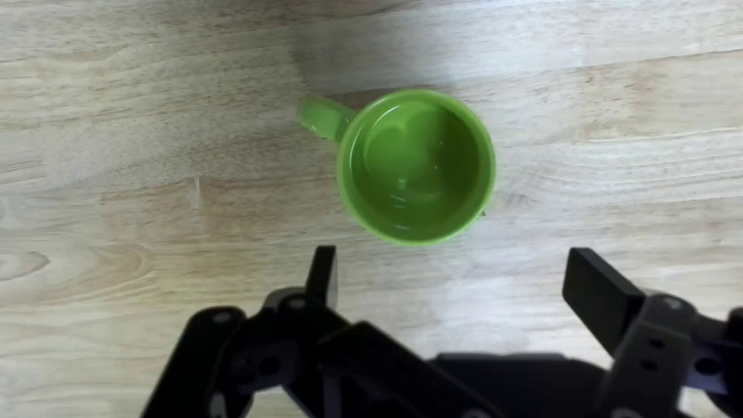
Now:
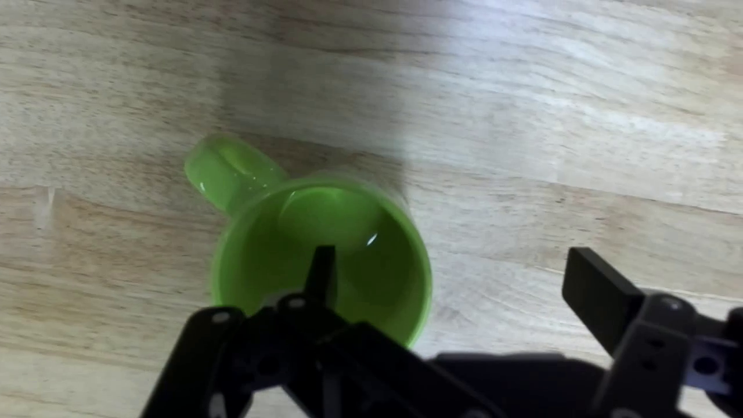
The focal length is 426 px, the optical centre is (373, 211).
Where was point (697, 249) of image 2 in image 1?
[724, 89]
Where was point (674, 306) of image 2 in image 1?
on the gripper
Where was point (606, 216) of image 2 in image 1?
[633, 82]
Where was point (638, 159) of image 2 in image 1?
[650, 25]
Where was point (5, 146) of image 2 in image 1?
[158, 154]
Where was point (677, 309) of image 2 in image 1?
on the gripper
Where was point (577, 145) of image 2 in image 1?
[592, 29]
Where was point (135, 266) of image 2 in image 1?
[267, 220]
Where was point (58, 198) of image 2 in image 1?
[203, 183]
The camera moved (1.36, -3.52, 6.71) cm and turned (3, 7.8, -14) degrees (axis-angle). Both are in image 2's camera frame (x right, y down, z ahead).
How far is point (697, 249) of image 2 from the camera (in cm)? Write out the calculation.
In image 1: (724, 89)
Lens distortion: small
Without the rotation = (724, 89) rotated by (-3, -7.8, 14) degrees = (648, 195)
Parallax in y = 195 - 249 = -54 px
Pixels from centre = 195 - 211 = -16 px
Depth = (focal length * move down - pixels from centre * move ahead) / parallax = (426 * (-3.52) - (-16) * 6.71) / (-54) = (-1499.52 - (-107.36)) / (-54) = -1392.16 / (-54) = 25.8 cm
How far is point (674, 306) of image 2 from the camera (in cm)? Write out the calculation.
In image 1: it moves with the camera, so can't triangulate
Estimated depth ~ 11.4 cm
